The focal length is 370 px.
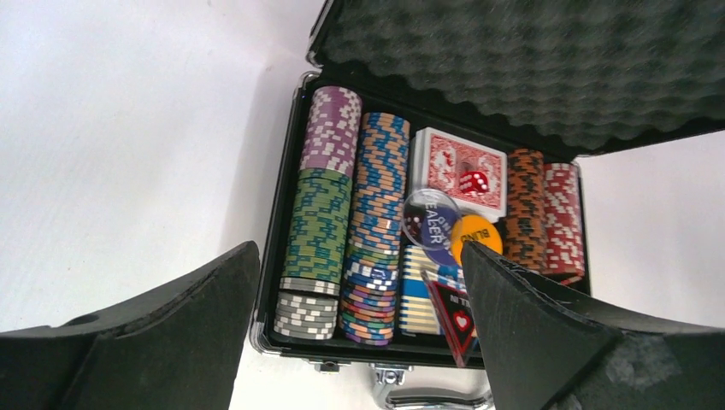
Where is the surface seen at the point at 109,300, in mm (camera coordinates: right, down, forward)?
(-160, 59, 228)

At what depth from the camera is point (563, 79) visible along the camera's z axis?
0.852 feet

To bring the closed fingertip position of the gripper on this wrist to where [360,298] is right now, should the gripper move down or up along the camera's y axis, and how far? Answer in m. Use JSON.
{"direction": "down", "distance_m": 0.045}

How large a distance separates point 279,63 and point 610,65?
24.8 cm

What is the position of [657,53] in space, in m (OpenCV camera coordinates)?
(0.185, -0.097, 0.230)

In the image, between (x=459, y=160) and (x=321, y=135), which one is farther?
(x=459, y=160)

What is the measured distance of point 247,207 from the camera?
10.81 inches

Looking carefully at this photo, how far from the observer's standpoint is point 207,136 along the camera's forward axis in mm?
276

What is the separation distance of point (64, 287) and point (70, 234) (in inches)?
1.28

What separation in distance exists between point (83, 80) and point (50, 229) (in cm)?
10.5

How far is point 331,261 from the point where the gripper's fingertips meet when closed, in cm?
9.6

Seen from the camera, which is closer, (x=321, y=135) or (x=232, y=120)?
(x=321, y=135)

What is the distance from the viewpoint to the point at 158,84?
10.66 inches

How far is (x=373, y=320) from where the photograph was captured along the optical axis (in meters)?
0.24

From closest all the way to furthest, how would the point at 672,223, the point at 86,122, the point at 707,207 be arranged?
the point at 86,122 → the point at 672,223 → the point at 707,207

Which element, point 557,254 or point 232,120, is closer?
point 232,120

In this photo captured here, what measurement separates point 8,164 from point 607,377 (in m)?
0.31

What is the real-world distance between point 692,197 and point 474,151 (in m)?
0.40

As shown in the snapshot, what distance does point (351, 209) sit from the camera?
10.82 inches

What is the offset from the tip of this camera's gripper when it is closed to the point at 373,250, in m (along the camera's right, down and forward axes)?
(0.008, 0.014, 0.108)

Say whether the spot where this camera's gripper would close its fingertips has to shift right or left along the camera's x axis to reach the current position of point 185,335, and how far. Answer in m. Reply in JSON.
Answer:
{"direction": "left", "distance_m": 0.042}

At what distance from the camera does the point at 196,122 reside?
10.84 inches

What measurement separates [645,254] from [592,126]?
0.22 meters

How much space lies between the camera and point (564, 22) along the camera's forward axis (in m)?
0.22

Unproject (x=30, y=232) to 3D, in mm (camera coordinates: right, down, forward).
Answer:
(-203, 16, 221)

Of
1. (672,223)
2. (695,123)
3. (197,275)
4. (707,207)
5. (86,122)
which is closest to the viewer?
(197,275)

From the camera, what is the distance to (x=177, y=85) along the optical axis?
0.906ft
